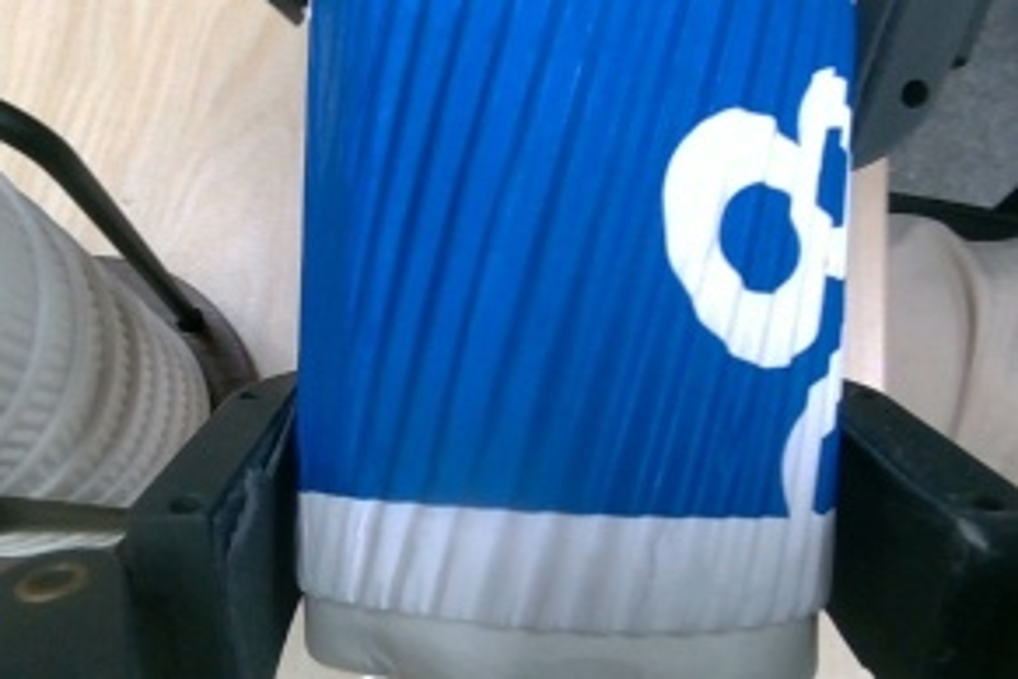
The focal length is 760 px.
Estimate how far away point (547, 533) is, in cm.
6.7
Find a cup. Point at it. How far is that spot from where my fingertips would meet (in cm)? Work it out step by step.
Where the fingertips would meet: at (541, 424), depth: about 11.4 cm
Cup: at (575, 306), depth: about 6.7 cm
Ahead = object depth - fingertip depth = 6.7 - 11.4 = -4.7 cm
Right of the fingertips: about -0.1 cm
Down from the fingertips: about -1.3 cm
Total distance = sqrt(ahead^2 + right^2 + down^2) = sqrt((-4.7)^2 + (-0.1)^2 + (-1.3)^2) = 4.9 cm
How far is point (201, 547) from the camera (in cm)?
6.7
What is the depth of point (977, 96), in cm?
112.9
